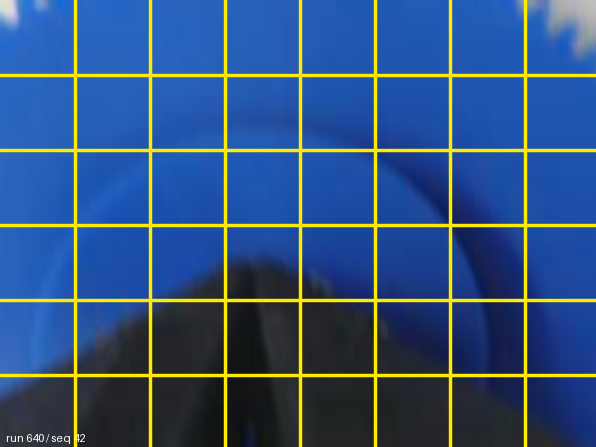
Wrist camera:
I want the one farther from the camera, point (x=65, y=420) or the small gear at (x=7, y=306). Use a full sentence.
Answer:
For point (x=65, y=420) versus the small gear at (x=7, y=306), the deeper object is the small gear at (x=7, y=306).
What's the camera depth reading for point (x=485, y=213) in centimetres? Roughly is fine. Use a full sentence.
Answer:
The distance between the lens and point (x=485, y=213) is 17 cm.
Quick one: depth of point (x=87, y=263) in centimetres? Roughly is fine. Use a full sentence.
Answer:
The estimated depth of point (x=87, y=263) from the camera is 17 cm.
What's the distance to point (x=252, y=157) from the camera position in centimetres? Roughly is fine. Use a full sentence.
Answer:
From where the picture was taken, point (x=252, y=157) is about 17 cm away.
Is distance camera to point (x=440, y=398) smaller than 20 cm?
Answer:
Yes.
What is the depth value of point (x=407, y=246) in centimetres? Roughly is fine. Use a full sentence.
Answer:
Seen from the camera, point (x=407, y=246) lies at a depth of 17 cm.
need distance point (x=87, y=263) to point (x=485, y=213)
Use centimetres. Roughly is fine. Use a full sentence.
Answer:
Point (x=485, y=213) lies at a distance from point (x=87, y=263) of about 5 cm.
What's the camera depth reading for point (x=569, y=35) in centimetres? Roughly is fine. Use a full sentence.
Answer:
Seen from the camera, point (x=569, y=35) lies at a depth of 17 cm.
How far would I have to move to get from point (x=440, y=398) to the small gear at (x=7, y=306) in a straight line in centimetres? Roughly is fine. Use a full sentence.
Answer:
Measured point to point, point (x=440, y=398) and the small gear at (x=7, y=306) are 8 cm apart.
